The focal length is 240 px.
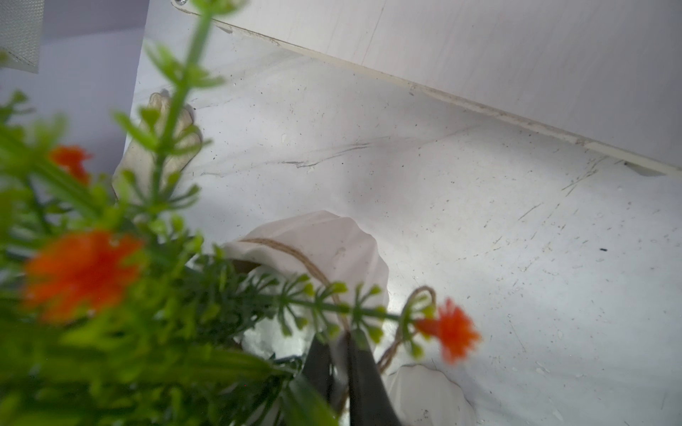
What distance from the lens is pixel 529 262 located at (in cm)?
20.8

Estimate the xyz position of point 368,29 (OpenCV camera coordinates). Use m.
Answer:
(0.026, -0.132, 0.190)

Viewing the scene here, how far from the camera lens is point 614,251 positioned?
18.6 centimetres

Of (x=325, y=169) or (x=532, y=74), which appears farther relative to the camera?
(x=325, y=169)

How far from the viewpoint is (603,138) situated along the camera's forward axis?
0.138 metres

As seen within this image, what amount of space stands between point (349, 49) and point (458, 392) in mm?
309

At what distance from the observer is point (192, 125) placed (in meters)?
0.361

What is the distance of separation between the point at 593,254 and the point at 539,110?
0.128 m

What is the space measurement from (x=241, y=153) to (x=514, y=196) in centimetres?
32.2

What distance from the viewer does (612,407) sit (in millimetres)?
191

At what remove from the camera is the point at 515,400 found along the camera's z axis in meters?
0.218

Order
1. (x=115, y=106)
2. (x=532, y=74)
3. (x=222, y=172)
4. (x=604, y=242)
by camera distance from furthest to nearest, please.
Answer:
(x=115, y=106), (x=222, y=172), (x=604, y=242), (x=532, y=74)

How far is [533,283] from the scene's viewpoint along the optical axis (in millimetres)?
208

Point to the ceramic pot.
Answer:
[324,236]

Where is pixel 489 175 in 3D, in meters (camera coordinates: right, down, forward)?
(0.139, -0.028, 0.217)

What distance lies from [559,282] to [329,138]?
0.822ft

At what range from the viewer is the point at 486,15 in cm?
15.7

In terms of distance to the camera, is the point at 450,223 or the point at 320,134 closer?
the point at 450,223
